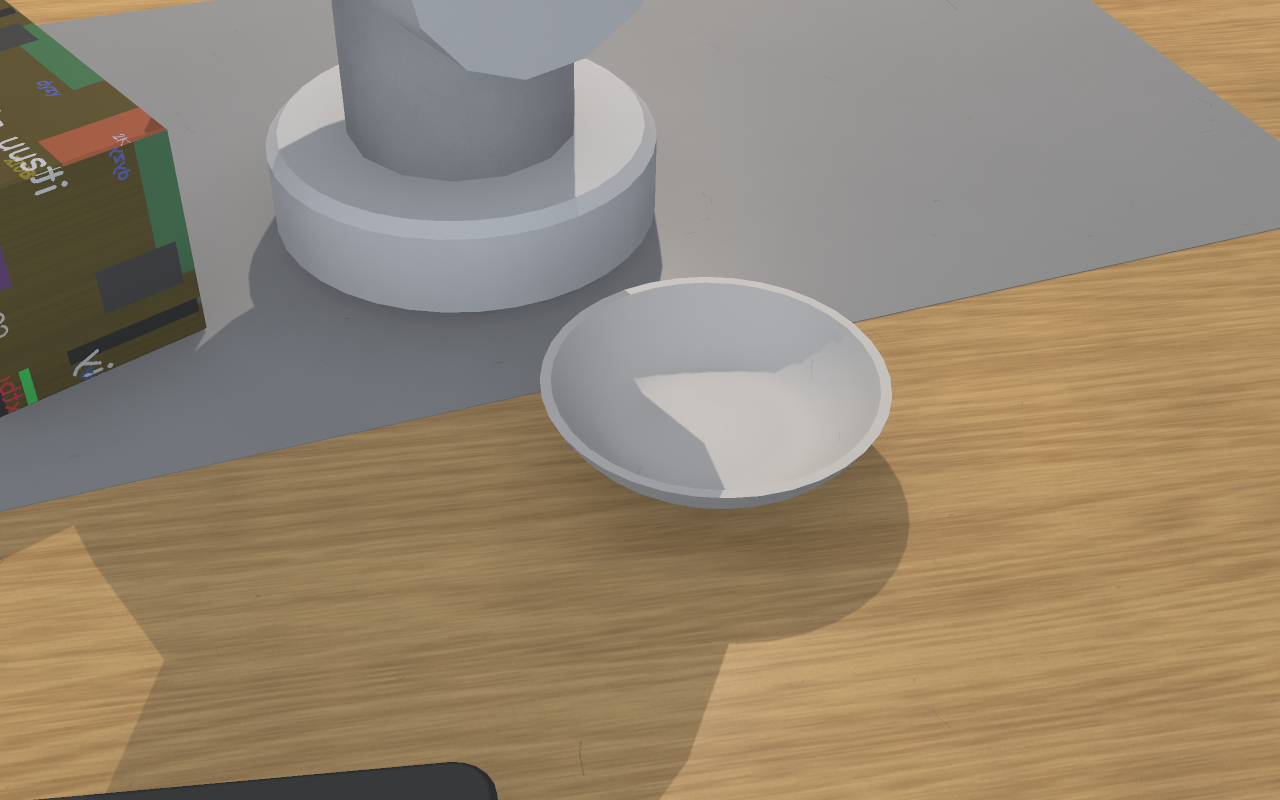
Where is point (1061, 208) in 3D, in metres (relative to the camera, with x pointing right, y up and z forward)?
(0.147, 0.067, 0.547)

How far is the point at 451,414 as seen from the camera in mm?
456

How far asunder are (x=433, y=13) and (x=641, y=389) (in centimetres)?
12.1

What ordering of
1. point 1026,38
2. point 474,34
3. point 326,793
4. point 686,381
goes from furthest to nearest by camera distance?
point 1026,38 > point 686,381 > point 474,34 > point 326,793

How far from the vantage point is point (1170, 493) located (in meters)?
0.435

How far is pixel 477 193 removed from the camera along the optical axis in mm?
483

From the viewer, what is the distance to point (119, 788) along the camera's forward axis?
0.354 meters

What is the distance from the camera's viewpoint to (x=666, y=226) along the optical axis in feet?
1.752

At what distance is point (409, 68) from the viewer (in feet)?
1.528

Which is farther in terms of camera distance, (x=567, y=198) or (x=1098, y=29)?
(x=1098, y=29)

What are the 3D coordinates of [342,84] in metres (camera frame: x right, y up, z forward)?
(-0.094, 0.100, 0.497)

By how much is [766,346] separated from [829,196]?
10.4 cm

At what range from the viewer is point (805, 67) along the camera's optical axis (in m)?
0.624

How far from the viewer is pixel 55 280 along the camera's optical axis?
1.444ft

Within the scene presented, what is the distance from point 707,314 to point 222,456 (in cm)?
14.7

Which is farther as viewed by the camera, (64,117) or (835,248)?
(835,248)

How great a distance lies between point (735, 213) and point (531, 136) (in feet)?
0.283
